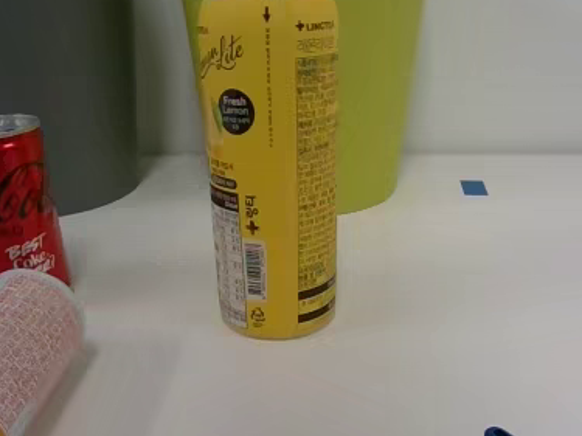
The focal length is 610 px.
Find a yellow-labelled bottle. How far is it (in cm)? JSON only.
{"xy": [267, 42], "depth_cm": 24.6}
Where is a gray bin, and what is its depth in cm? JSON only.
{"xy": [44, 3], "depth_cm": 42.1}
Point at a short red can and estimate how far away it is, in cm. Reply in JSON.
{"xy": [0, 179], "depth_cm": 31.5}
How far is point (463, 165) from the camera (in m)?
0.57
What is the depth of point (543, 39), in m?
0.55
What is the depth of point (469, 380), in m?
0.28
